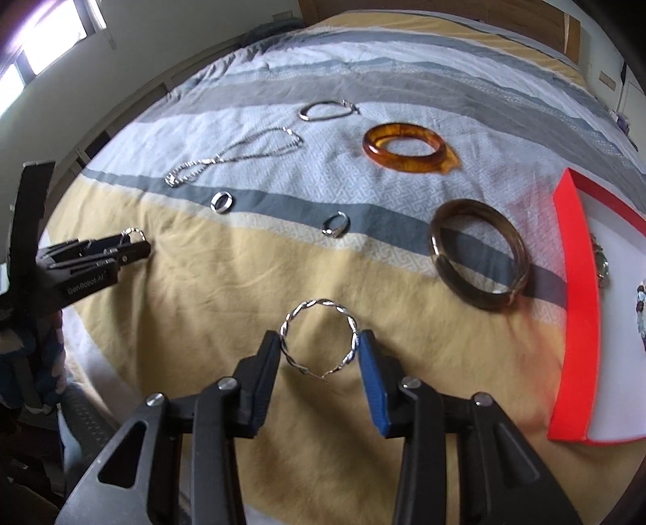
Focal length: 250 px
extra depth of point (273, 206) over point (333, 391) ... 72 mm
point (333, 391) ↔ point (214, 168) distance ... 241 mm
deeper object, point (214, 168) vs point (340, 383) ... point (214, 168)
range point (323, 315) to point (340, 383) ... 37 mm
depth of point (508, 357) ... 100 mm
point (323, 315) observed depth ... 132 mm
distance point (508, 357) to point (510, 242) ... 78 mm
